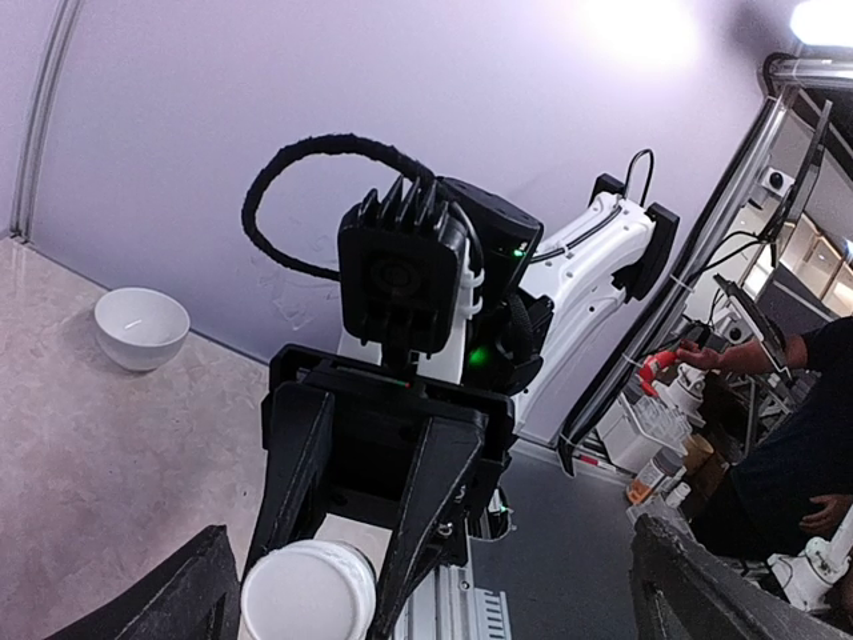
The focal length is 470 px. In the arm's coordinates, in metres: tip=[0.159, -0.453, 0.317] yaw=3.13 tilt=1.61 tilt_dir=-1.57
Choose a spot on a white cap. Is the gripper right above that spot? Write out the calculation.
White cap: at (312, 590)
Spot straight below the gripper: (375, 622)
Error right in the image ≈ -0.022 m
Error up in the image ≈ -0.006 m (as if seen from straight overhead; perspective puts the point's pixel above the landing spot)
Image right, in the arm's axes = (cos(yaw), sin(yaw)) = (cos(3.13), sin(3.13)) = (-1.000, 0.012)
Image up, in the arm's axes = (-sin(yaw), cos(yaw)) = (-0.012, -1.000)
Move = error right × image right + error up × image up = -0.022 × (-1.000, 0.012) + (-0.006) × (-0.012, -1.000) = (0.022, 0.006) m
Target = tip + move = (0.159, -0.453) + (0.022, 0.006) = (0.181, -0.447) m
Length of the move = √(0.022² + 0.006²) = 0.023 m
Lined up (within 0.02 m)? 0.023 ≥ 0.02, so no
